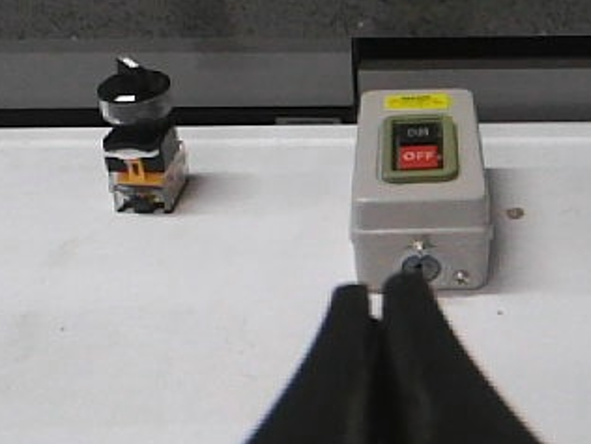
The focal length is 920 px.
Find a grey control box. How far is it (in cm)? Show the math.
Pixel: (421, 195)
Opposite edges: (352, 190), (487, 190)
Size in the image = 487 - 352 = 135 px
True size ≈ 5.6 cm
Depth = focal length * true size / size in the image = 920 * 5.6 / 135 = 38.2 cm
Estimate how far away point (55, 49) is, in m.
0.528
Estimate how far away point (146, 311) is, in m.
0.394
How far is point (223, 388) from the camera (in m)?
0.353
